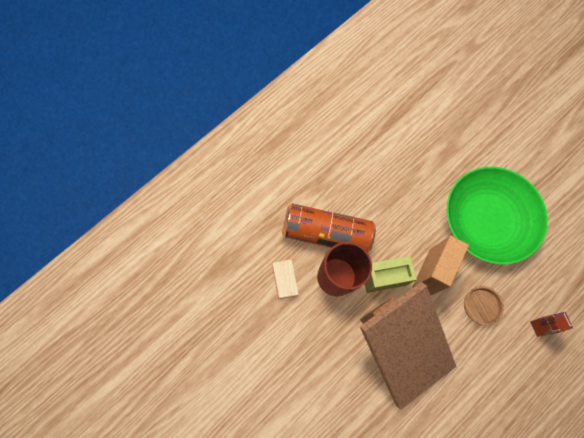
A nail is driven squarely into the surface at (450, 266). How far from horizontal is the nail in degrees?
90
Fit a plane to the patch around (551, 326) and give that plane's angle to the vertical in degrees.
1
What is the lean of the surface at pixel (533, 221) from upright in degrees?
45
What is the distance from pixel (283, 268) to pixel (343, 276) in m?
0.093
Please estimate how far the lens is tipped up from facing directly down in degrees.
17
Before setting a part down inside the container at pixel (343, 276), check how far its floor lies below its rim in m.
0.086
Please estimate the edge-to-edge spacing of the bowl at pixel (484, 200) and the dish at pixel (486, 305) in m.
0.039
